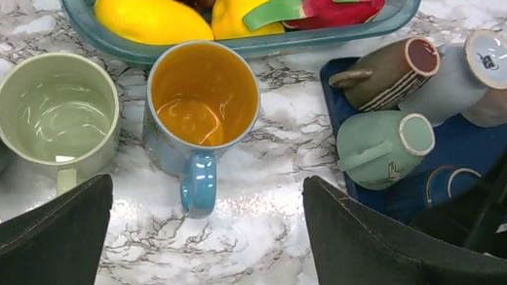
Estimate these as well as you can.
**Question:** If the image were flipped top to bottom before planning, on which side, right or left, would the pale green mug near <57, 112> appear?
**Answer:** Left

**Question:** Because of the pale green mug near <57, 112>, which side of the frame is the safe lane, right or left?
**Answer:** Right

